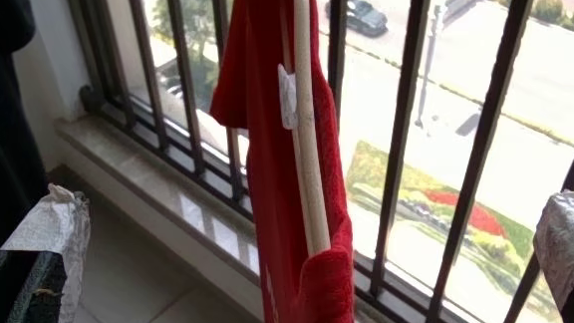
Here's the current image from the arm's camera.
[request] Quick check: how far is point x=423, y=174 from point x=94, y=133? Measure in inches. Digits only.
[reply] 39.9
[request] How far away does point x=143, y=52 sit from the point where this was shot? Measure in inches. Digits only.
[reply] 58.9
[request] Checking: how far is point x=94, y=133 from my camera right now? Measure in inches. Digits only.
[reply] 68.6
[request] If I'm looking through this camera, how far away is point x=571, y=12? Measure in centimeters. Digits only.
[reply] 71.9
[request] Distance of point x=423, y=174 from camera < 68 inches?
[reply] Yes.
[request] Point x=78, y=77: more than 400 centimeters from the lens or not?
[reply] No.
